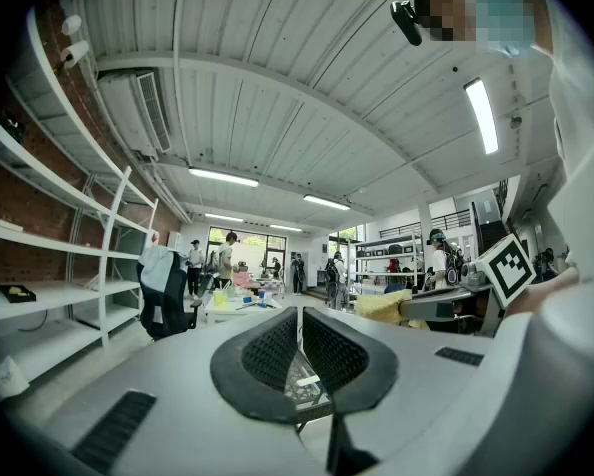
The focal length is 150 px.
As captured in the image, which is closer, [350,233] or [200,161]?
[200,161]

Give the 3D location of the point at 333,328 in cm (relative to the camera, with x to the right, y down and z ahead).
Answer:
(2.0, 5.0, 7.5)

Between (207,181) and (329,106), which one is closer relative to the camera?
(329,106)

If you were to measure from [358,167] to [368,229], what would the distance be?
11.365 feet

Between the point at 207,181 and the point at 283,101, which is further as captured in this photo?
the point at 207,181

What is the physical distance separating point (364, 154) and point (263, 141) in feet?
5.356

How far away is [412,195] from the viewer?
10.250ft

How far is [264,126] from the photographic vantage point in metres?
1.773

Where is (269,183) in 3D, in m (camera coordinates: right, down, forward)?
(-0.564, -1.114, 2.947)

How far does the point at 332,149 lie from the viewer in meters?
2.139

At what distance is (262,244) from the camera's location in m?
5.622

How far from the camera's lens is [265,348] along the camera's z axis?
2.80 inches

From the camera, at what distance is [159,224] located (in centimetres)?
323.6

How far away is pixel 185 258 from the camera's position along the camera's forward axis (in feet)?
3.958

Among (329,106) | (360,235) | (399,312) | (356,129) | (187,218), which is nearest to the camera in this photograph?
(399,312)

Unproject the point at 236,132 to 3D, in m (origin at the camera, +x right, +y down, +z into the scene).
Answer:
(-0.889, -1.538, 1.844)

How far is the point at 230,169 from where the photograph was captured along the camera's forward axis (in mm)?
2662

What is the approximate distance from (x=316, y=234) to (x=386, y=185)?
10.045ft

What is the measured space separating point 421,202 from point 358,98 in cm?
294.3

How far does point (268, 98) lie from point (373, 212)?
158.00 inches

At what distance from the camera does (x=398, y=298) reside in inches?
7.49

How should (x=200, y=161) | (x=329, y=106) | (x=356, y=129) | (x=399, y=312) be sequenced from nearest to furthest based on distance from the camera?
(x=399, y=312), (x=329, y=106), (x=356, y=129), (x=200, y=161)

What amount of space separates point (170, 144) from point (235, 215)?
3.271 meters
